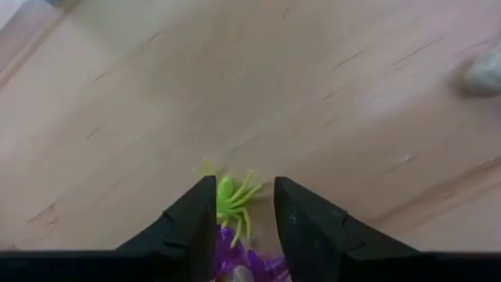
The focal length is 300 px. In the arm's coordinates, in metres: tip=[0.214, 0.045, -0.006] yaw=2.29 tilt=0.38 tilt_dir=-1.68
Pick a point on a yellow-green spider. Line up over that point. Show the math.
Yellow-green spider: at (233, 198)
Where the gripper would land: (251, 183)
Gap right in the picture: about -0.007 m
Gap up in the picture: about -0.006 m
Picture right, in the arm's axes = (cos(yaw), sin(yaw)) = (cos(2.29), sin(2.29)) = (-0.659, 0.752)
Picture up, in the arm's axes = (-sin(yaw), cos(yaw)) = (-0.752, -0.659)
Move = gap right * picture right + gap up * picture up = -0.007 * (-0.659, 0.752) + (-0.006) * (-0.752, -0.659) = (0.009, -0.001) m
Target = tip + move = (0.214, 0.045) + (0.009, -0.001) = (0.223, 0.044) m
Length of the move = sqrt(0.009^2 + (-0.001)^2) = 0.009 m
Lined up before the move (within 0.02 m)? 0.009 < 0.02, so yes
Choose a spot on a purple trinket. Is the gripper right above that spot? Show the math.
Purple trinket: at (239, 262)
Where the gripper would land: (251, 183)
Gap right in the picture: about -0.004 m
Gap up in the picture: about -0.032 m
Picture right, in the arm's axes = (cos(yaw), sin(yaw)) = (cos(2.29), sin(2.29)) = (-0.659, 0.752)
Picture up, in the arm's axes = (-sin(yaw), cos(yaw)) = (-0.752, -0.659)
Move = gap right * picture right + gap up * picture up = -0.004 * (-0.659, 0.752) + (-0.032) * (-0.752, -0.659) = (0.027, 0.018) m
Target = tip + move = (0.214, 0.045) + (0.027, 0.018) = (0.241, 0.063) m
Length of the move = sqrt(0.027^2 + 0.018^2) = 0.032 m
Lined up (within 0.02 m)? 0.032 >= 0.02, so no
